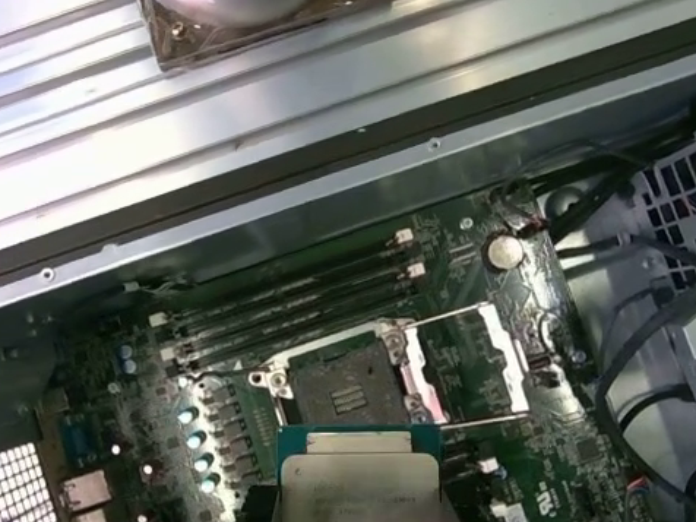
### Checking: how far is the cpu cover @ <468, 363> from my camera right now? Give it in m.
0.338 m

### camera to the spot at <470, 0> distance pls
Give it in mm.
389 mm

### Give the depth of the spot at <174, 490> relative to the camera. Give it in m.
0.325 m

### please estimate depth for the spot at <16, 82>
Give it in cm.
37.7 cm

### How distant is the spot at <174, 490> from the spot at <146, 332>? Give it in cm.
9.3 cm

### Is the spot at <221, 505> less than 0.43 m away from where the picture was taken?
yes

